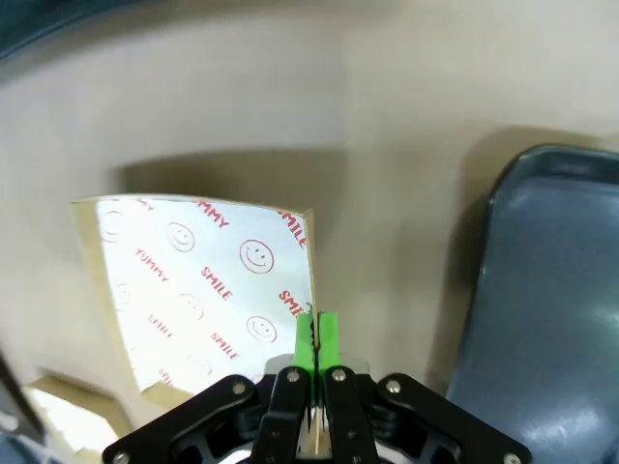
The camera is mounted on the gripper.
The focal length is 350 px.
### Distance from camera to point x=386, y=354 minus distance to point x=451, y=410: what is it in inches? No need to be exact.
5 in

### Distance from camera to point x=523, y=183 minus distance to point x=266, y=394: what is it in inches? No need to be exact.
2 in

### Could you check which is nearer to the camera, point x=598, y=336 or point x=317, y=376?
point x=317, y=376

### How far from point x=266, y=394 is point x=451, y=410 in inches? No need to be exact.
2 in

### If I'm looking through this camera, how far away is point x=147, y=207 in inches? No need to be exact.
6 in

### What's the spatial distance between point x=523, y=183 and point x=386, y=354 in inches? No need to be exact.
5 in

